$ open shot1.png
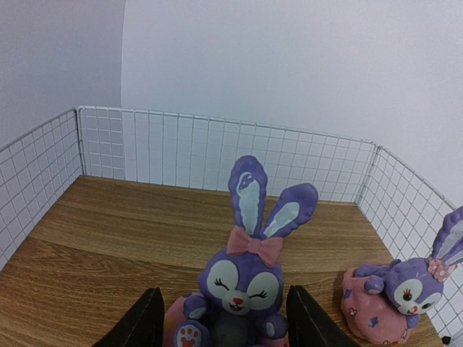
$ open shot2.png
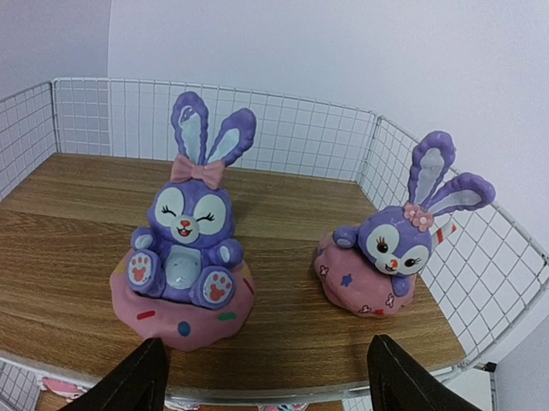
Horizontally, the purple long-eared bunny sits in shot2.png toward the left.
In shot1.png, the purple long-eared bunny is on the right.
